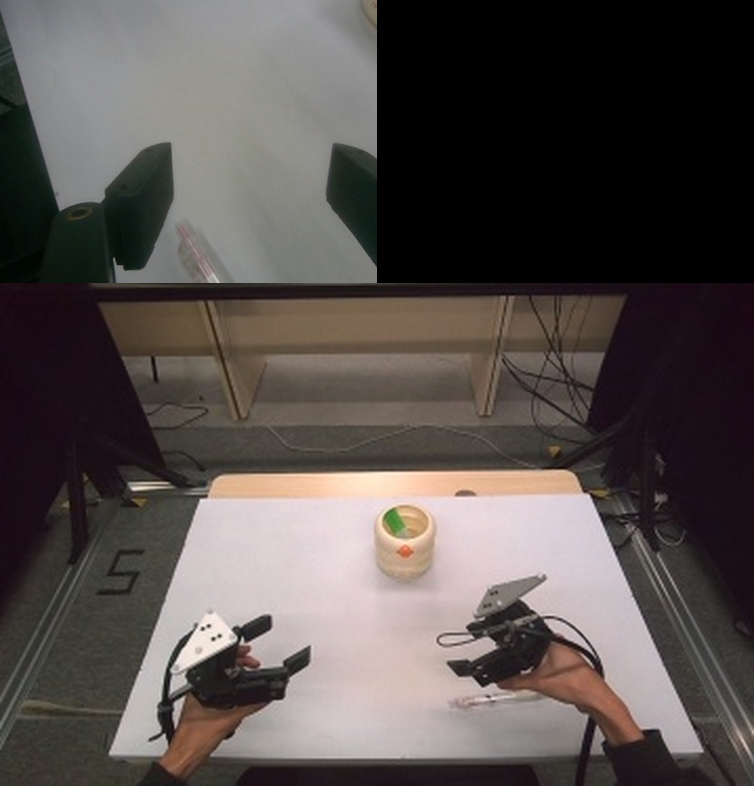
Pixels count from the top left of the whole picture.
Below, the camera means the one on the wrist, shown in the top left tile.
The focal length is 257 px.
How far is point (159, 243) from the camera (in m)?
0.17
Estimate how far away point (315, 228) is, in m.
0.17
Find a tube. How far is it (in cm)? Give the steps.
Pixel: (198, 255)
Edge pixels: (184, 266), (211, 248)
Size in pixels = sqrt((211 - 184)^2 + (266 - 248)^2) = 32 px
True size: about 2.1 cm
Depth = focal length * true size / size in pixels = 257 * 2.1 / 32 = 16.9 cm
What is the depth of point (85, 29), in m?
0.26
